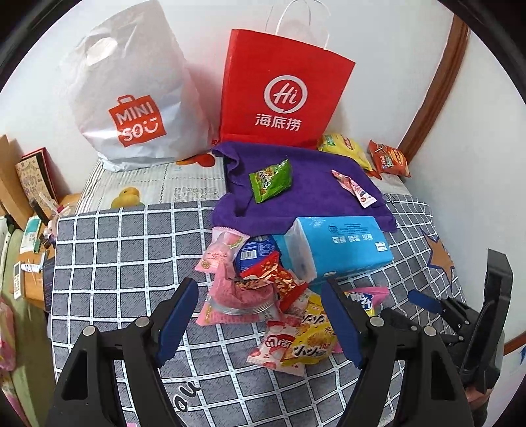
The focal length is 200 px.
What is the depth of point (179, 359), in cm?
18.0
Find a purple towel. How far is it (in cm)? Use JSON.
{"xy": [316, 193], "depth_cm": 38.6}
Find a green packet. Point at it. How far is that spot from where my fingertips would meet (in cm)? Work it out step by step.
Where the fingertips would meet: at (258, 280), depth ≈ 13.1 cm
Green packet: at (274, 178), depth ≈ 32.4 cm
Forward = object depth - fingertip depth = 32.4 - 13.1 = 19.3 cm
Right of the fingertips ≈ 2.6 cm
Down from the fingertips ≈ -11.6 cm
Distance = √(forward² + right² + down²) = √(19.3² + 2.6² + (-11.6)²) = 22.7 cm
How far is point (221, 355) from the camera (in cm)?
19.2
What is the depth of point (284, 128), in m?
0.38
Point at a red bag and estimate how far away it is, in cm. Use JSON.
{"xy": [283, 86], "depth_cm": 30.4}
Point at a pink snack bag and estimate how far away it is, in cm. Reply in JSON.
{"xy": [370, 297], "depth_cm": 20.8}
